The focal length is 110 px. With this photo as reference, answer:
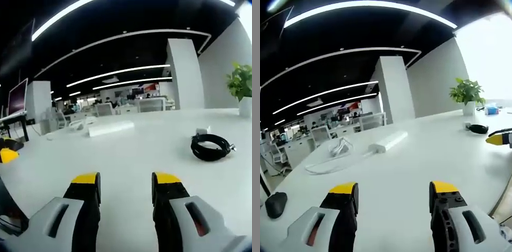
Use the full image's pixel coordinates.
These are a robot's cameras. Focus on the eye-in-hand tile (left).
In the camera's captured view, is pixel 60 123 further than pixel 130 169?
Yes

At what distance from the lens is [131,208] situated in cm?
10.6

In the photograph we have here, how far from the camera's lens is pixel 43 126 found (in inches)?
133.06

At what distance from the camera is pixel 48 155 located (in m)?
0.29

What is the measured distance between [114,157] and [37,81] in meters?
5.09

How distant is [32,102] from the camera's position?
3198 millimetres

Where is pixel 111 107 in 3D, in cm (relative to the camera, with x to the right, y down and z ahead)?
(-32.5, -40.6, 240.1)

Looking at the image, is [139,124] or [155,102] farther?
[155,102]

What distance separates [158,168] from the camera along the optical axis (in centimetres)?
18.3

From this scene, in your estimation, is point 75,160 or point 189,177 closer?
point 189,177

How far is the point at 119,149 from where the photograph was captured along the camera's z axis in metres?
0.29

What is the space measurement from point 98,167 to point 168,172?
5.34 inches

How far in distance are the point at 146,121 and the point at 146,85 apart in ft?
15.59

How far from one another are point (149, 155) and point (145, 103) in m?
1.50

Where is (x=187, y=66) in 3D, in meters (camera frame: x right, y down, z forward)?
(1.590, -1.544, 2.268)

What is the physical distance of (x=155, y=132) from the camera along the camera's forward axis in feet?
1.37

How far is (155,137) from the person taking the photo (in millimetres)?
366
